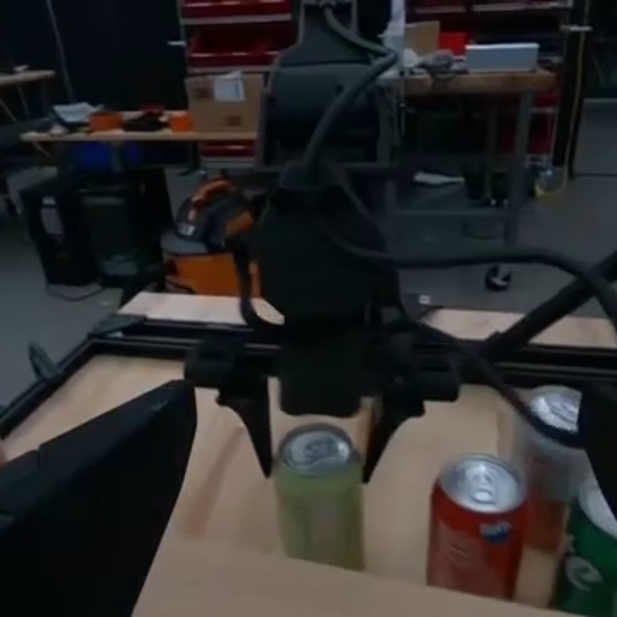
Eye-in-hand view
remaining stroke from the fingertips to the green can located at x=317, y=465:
22.1 centimeters
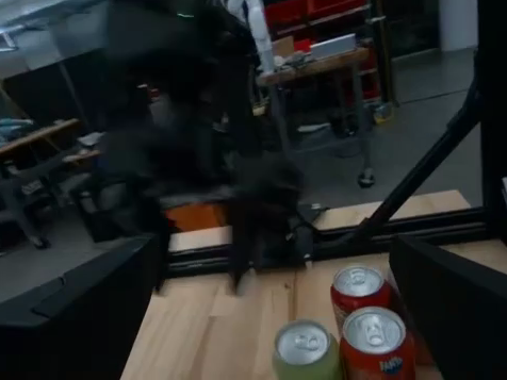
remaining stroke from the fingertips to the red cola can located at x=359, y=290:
20.7 centimeters
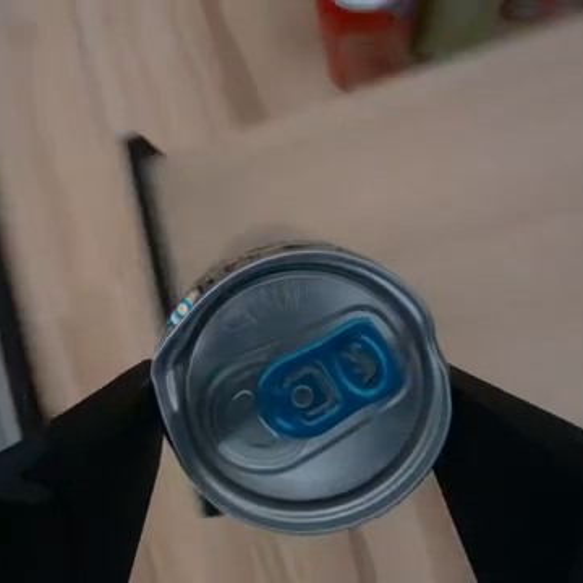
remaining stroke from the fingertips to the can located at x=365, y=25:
25.3 centimeters
